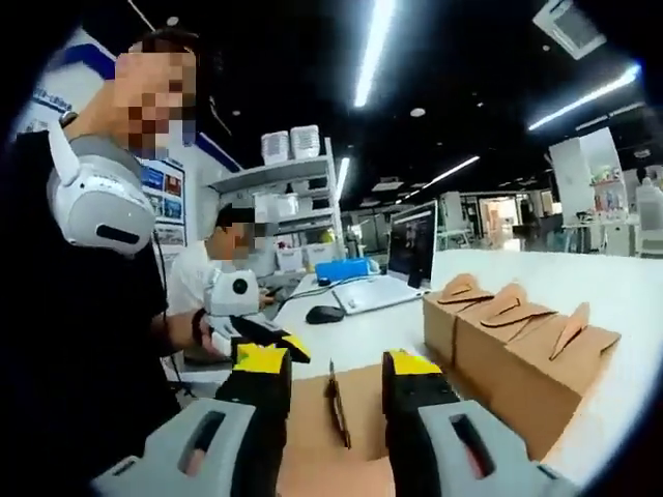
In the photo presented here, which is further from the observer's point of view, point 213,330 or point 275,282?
point 275,282

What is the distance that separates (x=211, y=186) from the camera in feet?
7.40

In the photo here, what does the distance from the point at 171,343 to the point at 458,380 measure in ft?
1.43

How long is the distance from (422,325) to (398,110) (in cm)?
310.6

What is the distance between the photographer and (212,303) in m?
0.25

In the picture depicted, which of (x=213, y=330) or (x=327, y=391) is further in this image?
(x=213, y=330)

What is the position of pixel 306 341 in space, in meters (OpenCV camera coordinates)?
(-0.063, 0.187, 0.418)

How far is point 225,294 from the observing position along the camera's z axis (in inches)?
10.35

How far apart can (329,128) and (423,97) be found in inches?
58.88

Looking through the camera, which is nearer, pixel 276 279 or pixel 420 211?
pixel 420 211

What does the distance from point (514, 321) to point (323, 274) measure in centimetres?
96.4

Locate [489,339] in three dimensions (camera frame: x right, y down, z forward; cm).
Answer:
(14.5, 8.5, 15.7)

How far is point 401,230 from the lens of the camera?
79.0 cm

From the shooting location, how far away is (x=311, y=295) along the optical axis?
830mm

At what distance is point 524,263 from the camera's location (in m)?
0.63

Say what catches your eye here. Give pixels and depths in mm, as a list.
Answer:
- laptop [409,254]: 696 mm
- thin handle [337,409]: 111 mm

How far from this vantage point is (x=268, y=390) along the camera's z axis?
6.5 cm

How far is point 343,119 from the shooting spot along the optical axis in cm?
277.6
